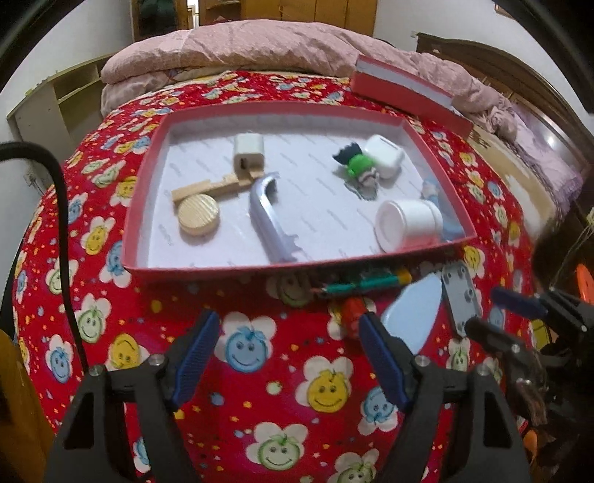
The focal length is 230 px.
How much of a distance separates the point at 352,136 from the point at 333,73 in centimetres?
55.0

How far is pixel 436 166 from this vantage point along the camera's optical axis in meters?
0.20

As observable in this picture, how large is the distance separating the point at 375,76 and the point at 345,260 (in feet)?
1.30

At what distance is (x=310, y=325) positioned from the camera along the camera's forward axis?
138mm

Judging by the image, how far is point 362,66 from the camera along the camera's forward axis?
16.95 inches

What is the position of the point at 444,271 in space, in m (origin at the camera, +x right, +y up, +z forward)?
(0.127, -0.024, 0.166)

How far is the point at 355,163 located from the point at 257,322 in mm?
153

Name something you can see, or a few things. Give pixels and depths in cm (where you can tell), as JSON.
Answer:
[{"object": "red box", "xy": [140, 208], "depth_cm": 13.6}, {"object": "pink quilt", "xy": [260, 47]}, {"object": "red lid", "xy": [409, 92], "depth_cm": 33.1}, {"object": "silver-blue handle", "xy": [267, 219], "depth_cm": 15.0}, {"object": "pale shelf", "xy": [55, 100]}, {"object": "white charger", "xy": [247, 150], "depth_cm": 16.8}]

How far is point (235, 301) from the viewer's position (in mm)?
138

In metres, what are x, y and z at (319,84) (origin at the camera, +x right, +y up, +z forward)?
(0.053, 0.347, 0.418)

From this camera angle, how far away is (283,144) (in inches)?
8.44

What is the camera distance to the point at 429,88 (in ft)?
1.36

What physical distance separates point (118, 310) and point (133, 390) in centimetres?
9.8

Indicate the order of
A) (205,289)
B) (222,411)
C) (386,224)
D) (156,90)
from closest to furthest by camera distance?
(222,411), (205,289), (386,224), (156,90)

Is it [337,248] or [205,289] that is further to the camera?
[337,248]

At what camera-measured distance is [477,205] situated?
219 mm

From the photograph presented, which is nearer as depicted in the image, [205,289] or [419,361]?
[419,361]

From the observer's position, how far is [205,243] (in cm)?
15.1
